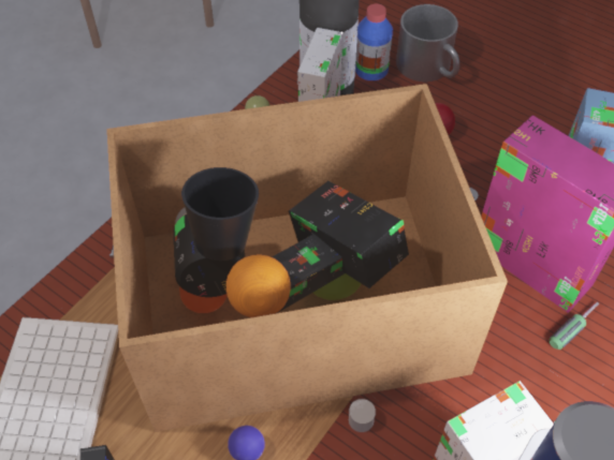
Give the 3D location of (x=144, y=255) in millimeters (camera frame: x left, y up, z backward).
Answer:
(223, -35, -1072)

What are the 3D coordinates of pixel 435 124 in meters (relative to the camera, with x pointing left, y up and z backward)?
(-0.156, 0.128, -0.950)

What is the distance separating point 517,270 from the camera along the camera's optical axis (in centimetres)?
106.5

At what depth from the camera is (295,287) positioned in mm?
915

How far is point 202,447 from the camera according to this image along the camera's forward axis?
93.4cm

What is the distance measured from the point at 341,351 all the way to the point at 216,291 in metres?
0.188

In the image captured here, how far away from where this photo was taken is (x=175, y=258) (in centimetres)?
94.4

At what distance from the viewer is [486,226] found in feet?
3.463

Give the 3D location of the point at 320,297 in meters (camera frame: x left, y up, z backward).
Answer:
(-0.018, -0.091, -1.054)

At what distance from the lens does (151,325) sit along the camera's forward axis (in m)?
1.026

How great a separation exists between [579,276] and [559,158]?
0.163 m

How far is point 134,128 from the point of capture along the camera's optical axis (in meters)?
0.942

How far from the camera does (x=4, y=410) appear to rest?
94.5cm

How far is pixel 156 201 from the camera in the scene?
1.055 m

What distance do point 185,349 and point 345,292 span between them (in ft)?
0.911
